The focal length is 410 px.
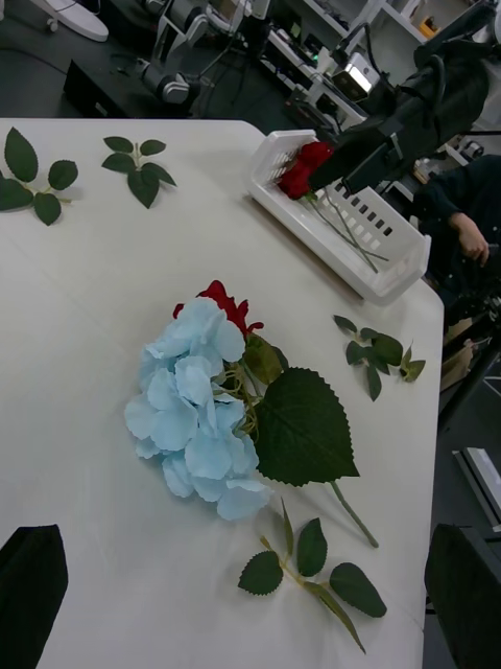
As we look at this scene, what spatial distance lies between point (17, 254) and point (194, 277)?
205 millimetres

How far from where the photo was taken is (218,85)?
3.859 meters

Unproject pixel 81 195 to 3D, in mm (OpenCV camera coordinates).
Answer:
(-205, -171, 501)

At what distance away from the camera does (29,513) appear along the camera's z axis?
0.264m

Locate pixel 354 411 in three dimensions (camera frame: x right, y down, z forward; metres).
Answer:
(0.140, 0.101, 0.540)

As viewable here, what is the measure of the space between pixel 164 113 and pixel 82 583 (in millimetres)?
2579

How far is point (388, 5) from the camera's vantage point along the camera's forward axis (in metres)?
4.426

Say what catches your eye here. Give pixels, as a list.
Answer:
- dark-clothed person (459, 209)

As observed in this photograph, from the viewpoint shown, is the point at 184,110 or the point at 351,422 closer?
the point at 351,422

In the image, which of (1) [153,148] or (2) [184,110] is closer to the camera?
(1) [153,148]

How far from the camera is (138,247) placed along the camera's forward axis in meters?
0.500

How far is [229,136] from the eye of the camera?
0.954 m

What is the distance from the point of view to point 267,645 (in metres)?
0.295

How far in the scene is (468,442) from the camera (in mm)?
2253

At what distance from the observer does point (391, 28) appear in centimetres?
460.3

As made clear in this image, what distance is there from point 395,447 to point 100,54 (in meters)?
3.416

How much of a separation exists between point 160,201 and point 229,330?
34.9cm
